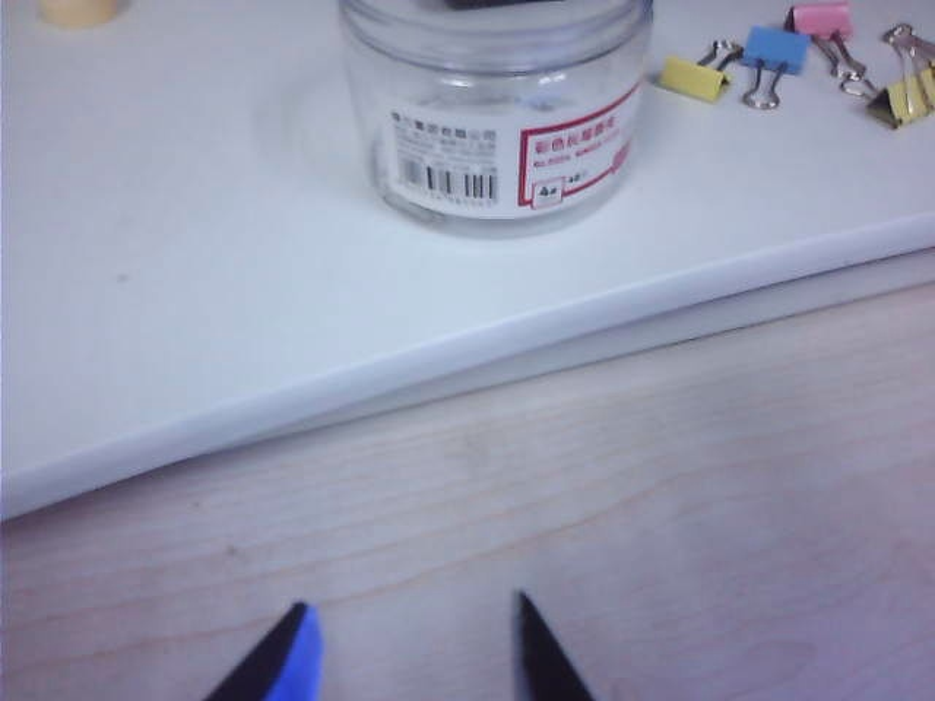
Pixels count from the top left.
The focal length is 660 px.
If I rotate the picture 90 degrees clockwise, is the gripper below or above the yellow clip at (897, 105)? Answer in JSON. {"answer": "above"}
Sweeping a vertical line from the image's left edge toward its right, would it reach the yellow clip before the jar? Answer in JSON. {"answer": "no"}
